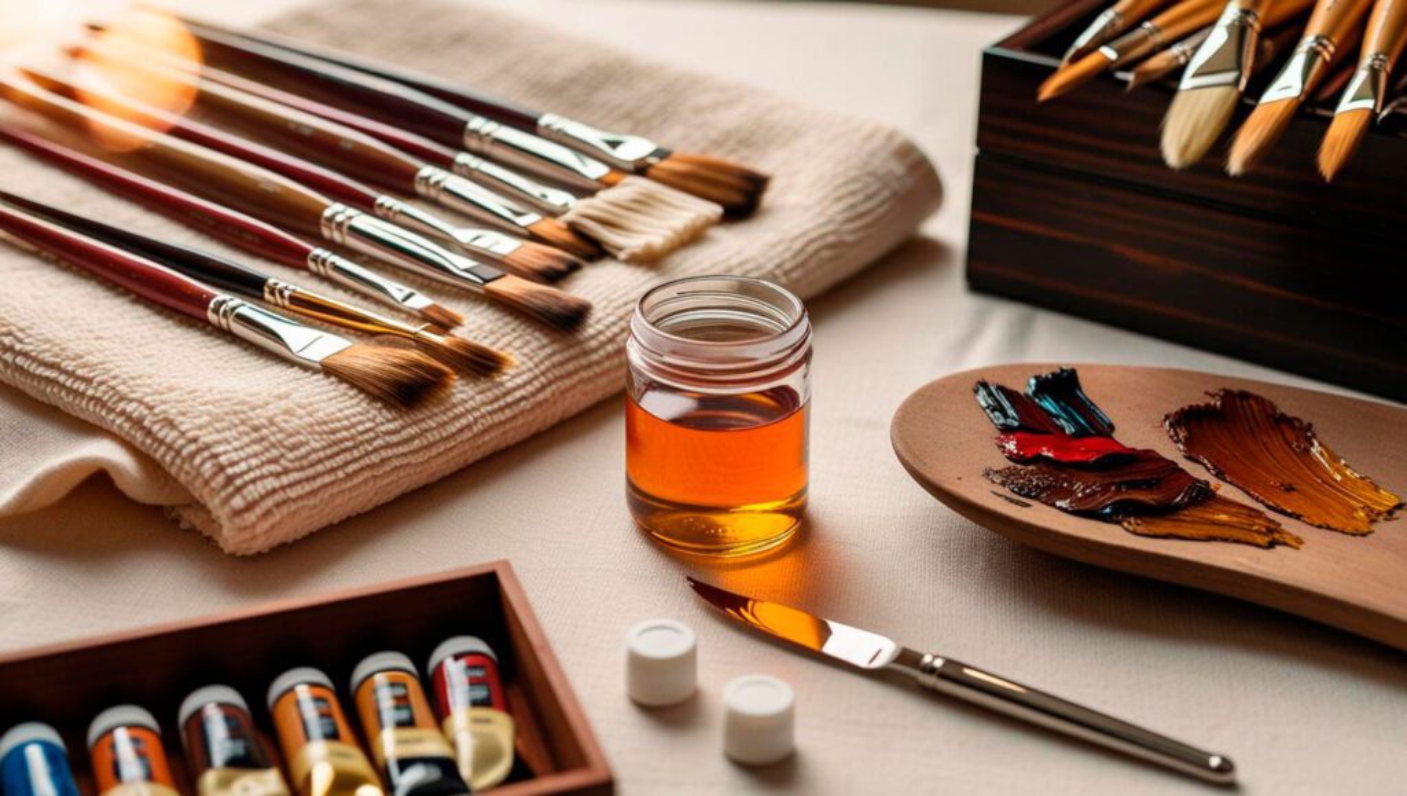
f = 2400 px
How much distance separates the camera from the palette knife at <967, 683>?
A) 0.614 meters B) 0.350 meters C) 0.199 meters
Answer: A
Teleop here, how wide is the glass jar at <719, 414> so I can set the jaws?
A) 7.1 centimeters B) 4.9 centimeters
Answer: B
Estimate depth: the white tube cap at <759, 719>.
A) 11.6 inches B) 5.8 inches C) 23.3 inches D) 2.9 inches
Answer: C
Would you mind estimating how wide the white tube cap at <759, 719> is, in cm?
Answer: 1.7 centimeters
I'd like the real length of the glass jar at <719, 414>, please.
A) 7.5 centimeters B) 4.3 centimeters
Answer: A
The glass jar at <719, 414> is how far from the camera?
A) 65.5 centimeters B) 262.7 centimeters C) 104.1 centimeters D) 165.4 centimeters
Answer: A
